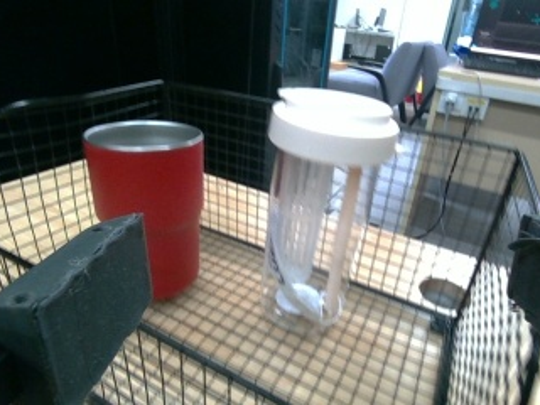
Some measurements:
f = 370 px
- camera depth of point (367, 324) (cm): 30.9
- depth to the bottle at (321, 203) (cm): 23.6
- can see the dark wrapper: False.
